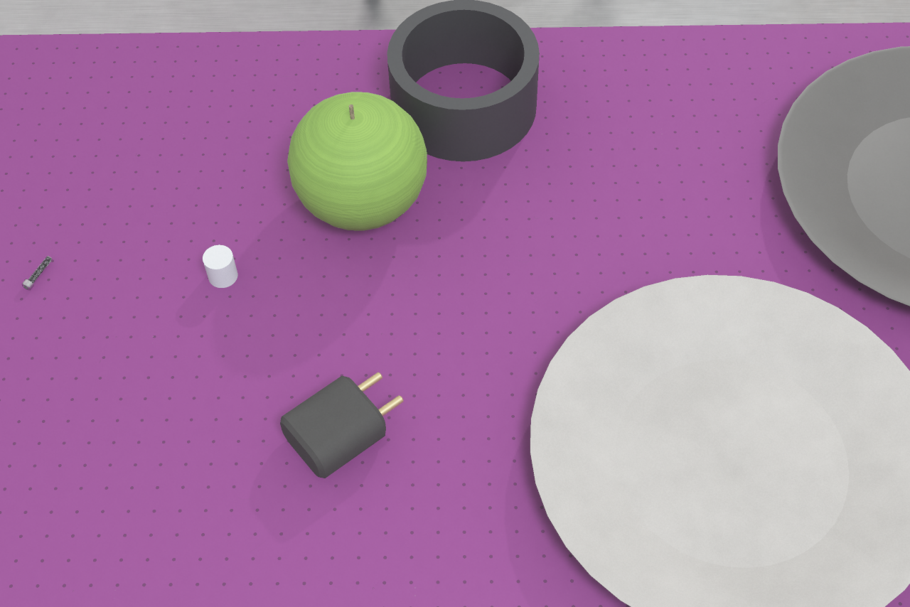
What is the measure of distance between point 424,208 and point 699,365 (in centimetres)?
19.4

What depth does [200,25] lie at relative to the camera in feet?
6.742

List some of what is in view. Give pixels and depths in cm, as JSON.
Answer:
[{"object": "charger", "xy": [335, 424], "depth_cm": 68.1}]

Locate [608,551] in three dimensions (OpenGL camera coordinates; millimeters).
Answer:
(77, -125, -650)

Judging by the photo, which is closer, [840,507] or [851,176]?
[840,507]

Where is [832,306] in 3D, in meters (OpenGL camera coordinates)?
(0.211, -0.002, -0.722)

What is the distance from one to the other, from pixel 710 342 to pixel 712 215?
0.097 m

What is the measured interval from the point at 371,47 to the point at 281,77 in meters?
0.065

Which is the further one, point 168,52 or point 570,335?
point 168,52

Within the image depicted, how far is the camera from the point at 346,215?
74.1 centimetres

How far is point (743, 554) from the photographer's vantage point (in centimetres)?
65.9

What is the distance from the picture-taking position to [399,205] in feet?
2.454

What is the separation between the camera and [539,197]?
0.795 meters

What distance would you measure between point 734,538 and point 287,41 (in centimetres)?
44.7

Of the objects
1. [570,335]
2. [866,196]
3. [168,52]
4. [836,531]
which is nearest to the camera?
[836,531]

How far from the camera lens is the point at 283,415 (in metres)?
0.688

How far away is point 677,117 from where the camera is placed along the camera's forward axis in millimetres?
830

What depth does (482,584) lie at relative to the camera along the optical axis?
65.7 centimetres
